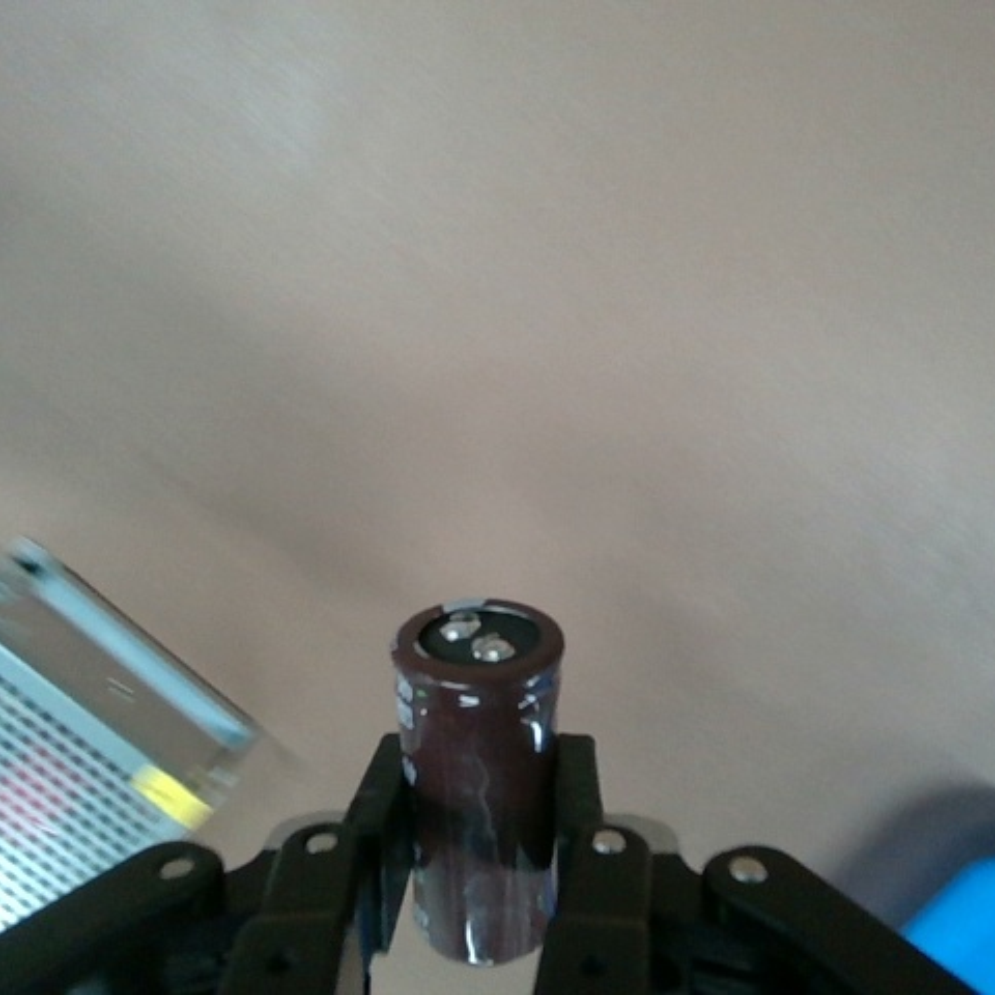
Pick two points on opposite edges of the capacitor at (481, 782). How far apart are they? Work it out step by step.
True size ≈ 2.5 cm
Edges: (409, 782), (550, 782)
Apparent size = 550 − 409 = 141 px
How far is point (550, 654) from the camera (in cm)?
14.0
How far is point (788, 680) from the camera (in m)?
0.271
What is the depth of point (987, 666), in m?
0.269
